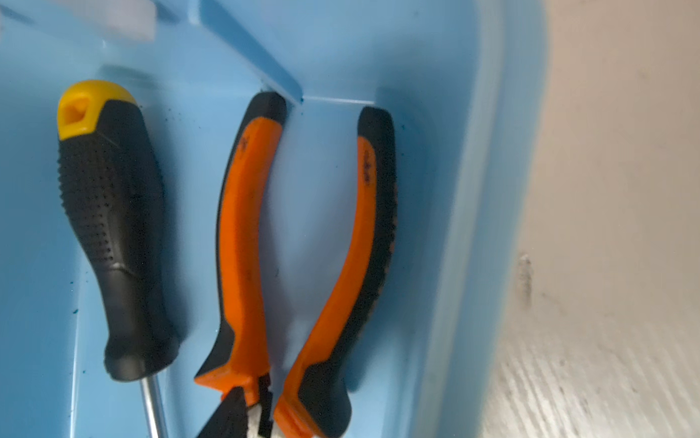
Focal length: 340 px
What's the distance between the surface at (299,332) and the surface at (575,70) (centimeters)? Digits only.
11.2

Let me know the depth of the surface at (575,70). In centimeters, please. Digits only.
10.2

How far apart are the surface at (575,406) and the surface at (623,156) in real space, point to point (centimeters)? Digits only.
6.7

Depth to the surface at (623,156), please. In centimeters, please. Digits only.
10.1

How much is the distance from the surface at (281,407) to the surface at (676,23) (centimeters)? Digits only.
14.4

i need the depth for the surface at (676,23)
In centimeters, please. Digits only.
9.8

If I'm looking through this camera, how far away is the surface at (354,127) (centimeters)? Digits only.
11.1

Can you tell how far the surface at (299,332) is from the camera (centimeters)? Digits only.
11.7

